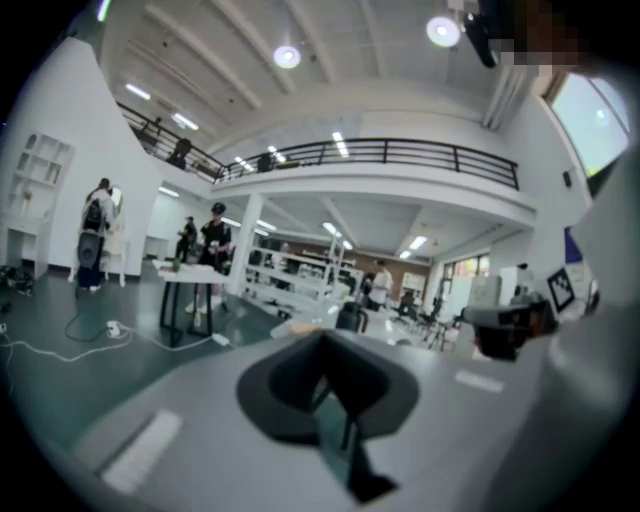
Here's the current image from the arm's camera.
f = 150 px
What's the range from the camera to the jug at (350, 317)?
roughly 72.0 centimeters

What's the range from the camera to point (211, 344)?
roughly 123.2 centimeters

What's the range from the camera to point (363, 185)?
roughly 207.0 centimeters

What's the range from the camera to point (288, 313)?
roughly 256.3 centimeters

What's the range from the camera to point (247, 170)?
roughly 384.3 centimeters

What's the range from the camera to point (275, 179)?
roughly 272.1 centimeters

